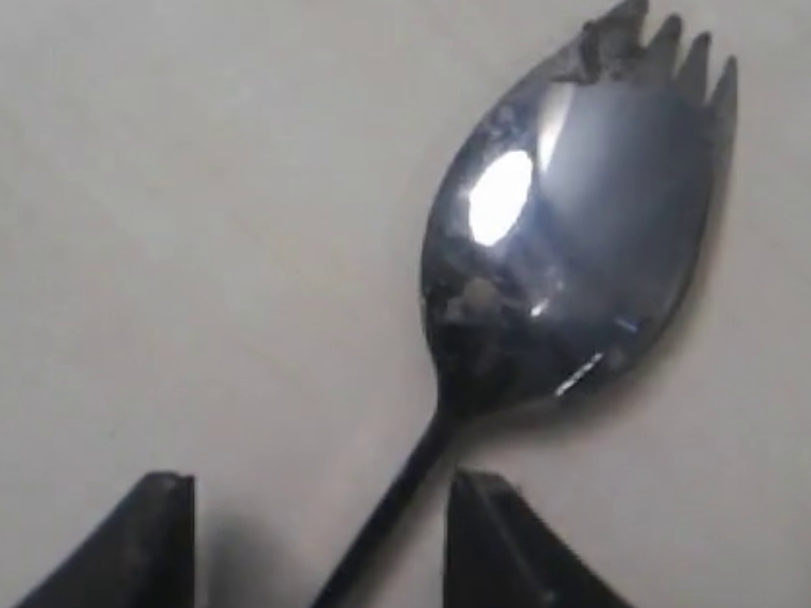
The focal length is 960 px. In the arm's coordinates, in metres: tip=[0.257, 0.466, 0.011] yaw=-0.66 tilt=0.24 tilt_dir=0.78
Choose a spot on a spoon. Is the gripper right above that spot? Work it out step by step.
Spoon: at (568, 224)
Going straight down, the gripper lands at: (321, 509)
Error right in the image ≈ 0.032 m
Error up in the image ≈ 0.041 m
Image right, in the arm's axes = (cos(yaw), sin(yaw)) = (cos(-0.66), sin(-0.66)) = (0.790, -0.613)
Image up, in the arm's axes = (-sin(yaw), cos(yaw)) = (0.613, 0.790)
Move = error right × image right + error up × image up = 0.032 × (0.790, -0.613) + 0.041 × (0.613, 0.790) = (0.050, 0.013) m
Target = tip + move = (0.257, 0.466) + (0.050, 0.013) = (0.307, 0.479) m
Length of the move = √(0.050² + 0.013²) = 0.052 m
Lined up (within 0.02 m)? 0.052 ≥ 0.02, so no
